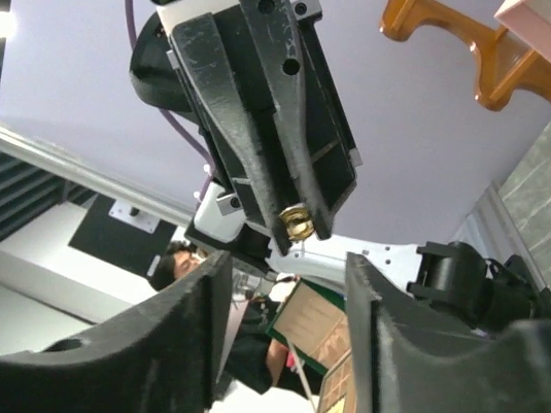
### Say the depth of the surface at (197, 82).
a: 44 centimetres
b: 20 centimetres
b: 20 centimetres

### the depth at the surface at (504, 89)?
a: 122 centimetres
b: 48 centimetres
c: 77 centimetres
b: 48 centimetres

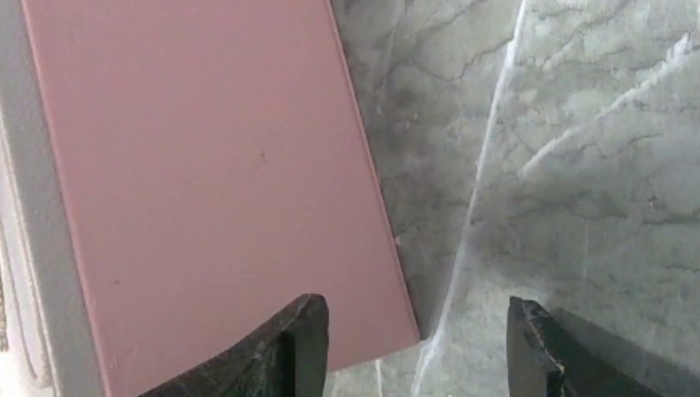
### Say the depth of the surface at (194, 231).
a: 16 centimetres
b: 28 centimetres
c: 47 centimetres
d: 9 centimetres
a: 16 centimetres

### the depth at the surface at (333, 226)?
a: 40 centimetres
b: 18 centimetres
b: 18 centimetres

